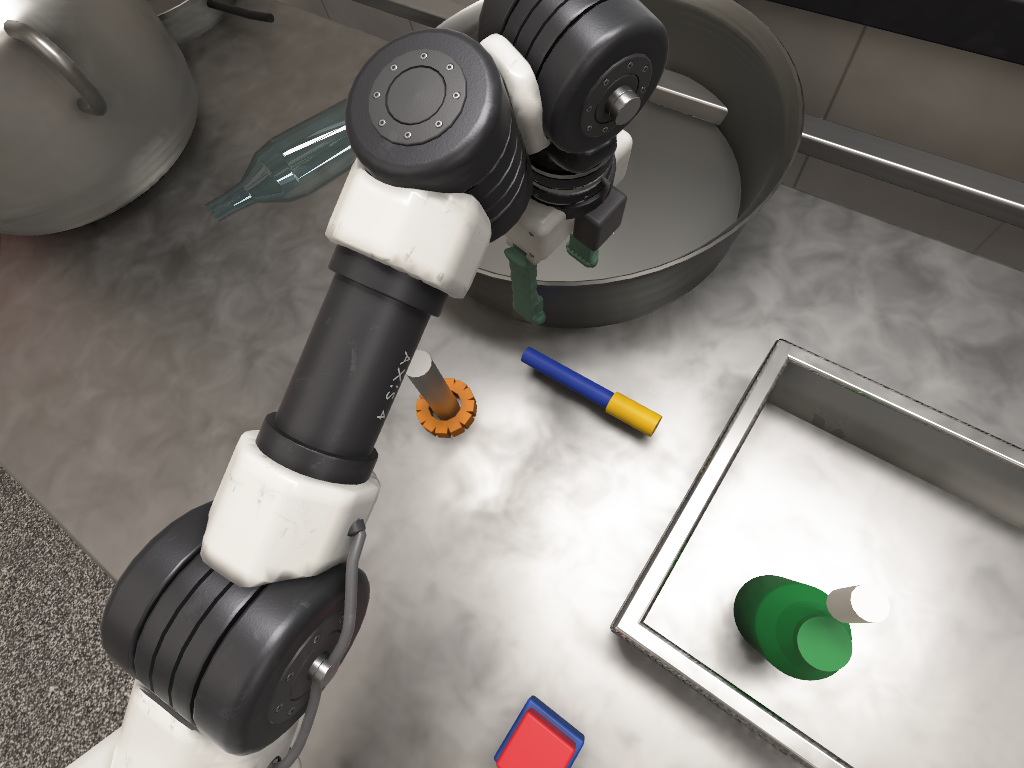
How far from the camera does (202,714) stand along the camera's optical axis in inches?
10.16

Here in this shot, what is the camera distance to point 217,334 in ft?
2.512

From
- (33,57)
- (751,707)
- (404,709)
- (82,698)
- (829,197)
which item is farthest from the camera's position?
(82,698)

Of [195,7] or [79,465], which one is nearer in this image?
[79,465]

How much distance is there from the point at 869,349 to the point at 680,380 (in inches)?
8.36

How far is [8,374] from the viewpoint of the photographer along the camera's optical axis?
78.8cm

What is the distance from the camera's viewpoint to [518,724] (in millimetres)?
504

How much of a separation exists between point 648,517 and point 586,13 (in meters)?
0.472

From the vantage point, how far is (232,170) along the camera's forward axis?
894 millimetres

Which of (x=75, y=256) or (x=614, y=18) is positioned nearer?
(x=614, y=18)

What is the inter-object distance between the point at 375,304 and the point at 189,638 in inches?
7.07

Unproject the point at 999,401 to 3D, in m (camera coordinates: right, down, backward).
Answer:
(0.515, 0.018, -0.588)

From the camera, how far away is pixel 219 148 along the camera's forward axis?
0.920 metres

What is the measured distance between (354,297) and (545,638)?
42.6cm

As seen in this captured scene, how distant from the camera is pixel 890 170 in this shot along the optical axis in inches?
26.99

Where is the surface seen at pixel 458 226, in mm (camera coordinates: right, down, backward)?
(-25, -75, -265)

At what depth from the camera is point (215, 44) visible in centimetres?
103.8

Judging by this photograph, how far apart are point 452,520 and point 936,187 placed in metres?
0.696

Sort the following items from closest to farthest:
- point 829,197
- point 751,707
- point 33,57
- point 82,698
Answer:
point 751,707, point 33,57, point 829,197, point 82,698

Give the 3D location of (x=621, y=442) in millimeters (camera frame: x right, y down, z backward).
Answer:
(123, 66, -626)

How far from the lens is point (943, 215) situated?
0.896 meters

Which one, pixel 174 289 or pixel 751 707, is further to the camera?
pixel 174 289

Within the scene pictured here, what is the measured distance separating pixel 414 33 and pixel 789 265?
22.78 inches
